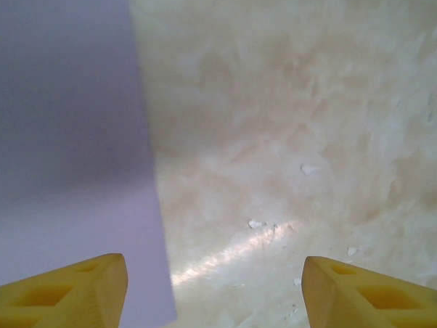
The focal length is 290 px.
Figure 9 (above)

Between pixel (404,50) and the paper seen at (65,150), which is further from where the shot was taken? pixel (404,50)
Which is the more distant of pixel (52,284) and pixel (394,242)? pixel (394,242)
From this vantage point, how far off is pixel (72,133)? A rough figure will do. 15 cm
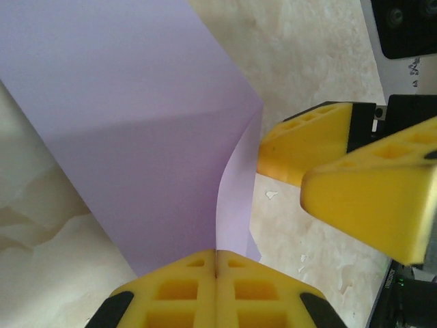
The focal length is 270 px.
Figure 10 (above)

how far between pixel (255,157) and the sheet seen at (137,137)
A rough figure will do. 6 cm
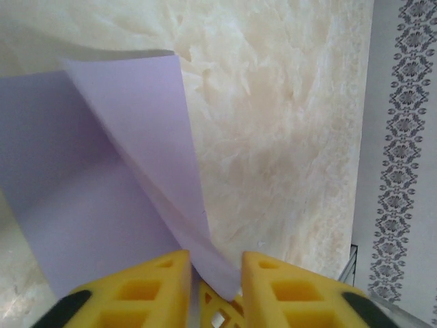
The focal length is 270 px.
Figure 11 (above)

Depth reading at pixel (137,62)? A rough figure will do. 13 cm
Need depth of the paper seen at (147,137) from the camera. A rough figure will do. 14 cm
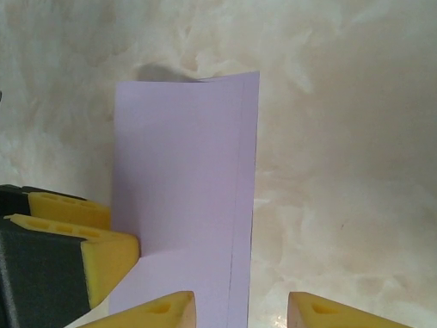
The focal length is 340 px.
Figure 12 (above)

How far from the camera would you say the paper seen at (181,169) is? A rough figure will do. 19 cm
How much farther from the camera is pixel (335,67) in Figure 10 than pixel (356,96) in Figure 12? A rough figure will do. 24 cm
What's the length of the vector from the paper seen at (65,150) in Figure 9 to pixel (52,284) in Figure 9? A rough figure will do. 10 cm
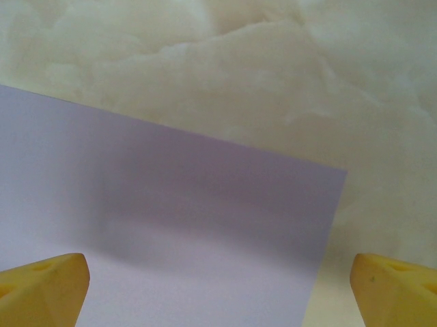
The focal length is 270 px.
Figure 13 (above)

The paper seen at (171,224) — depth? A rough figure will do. 11 cm
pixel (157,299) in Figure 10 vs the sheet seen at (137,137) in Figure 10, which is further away the sheet seen at (137,137) in Figure 10
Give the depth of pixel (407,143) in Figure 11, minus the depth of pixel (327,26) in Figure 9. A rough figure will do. 40 cm
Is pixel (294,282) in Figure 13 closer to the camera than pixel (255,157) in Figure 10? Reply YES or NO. YES
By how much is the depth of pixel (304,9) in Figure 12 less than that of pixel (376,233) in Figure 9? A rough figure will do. 8 cm
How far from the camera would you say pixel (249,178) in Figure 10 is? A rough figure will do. 15 cm
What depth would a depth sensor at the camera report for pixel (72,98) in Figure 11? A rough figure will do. 11 cm
